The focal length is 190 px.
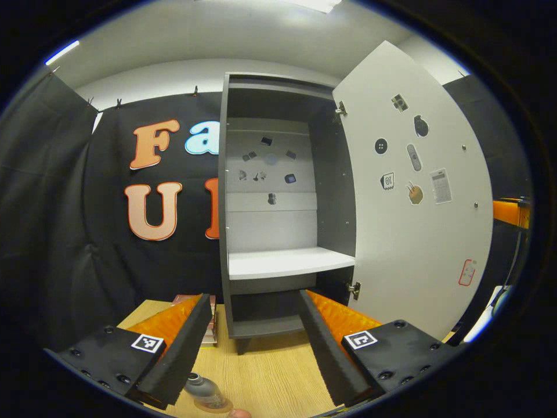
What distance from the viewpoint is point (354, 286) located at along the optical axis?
1.433ft

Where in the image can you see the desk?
(275, 377)

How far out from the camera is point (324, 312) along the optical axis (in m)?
0.111

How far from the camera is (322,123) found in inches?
25.22

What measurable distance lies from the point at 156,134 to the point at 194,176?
0.381 metres

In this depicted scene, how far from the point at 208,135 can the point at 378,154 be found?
81.2 centimetres

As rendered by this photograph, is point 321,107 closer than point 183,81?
Yes

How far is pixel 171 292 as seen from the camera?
2.422 ft

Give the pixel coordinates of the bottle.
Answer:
(205, 393)

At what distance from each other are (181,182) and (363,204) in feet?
2.513

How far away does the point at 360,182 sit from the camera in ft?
1.501

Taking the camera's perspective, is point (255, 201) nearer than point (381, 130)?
No

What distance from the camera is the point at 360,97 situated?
379 mm

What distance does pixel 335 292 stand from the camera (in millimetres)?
540

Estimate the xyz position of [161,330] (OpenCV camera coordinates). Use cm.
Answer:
(-6.5, 8.2, 7.1)

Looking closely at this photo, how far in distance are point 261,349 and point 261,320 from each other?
14.5 centimetres

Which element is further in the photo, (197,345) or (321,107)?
(321,107)

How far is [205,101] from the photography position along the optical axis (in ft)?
2.824

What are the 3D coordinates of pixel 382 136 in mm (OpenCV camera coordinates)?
(245, -184, 349)
